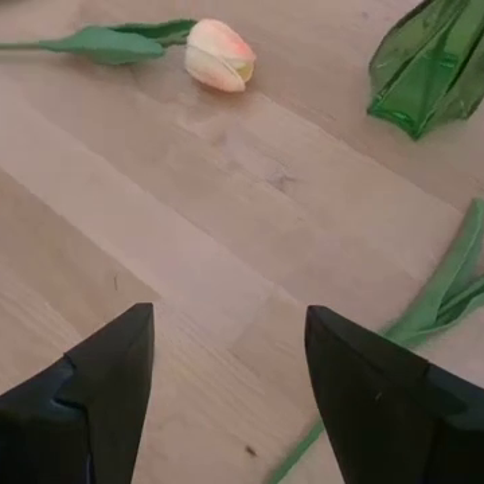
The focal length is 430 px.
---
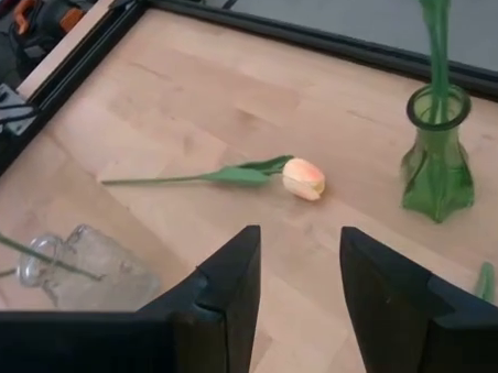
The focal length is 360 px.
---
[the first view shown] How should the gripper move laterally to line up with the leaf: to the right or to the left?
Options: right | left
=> left
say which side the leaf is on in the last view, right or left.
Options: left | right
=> right
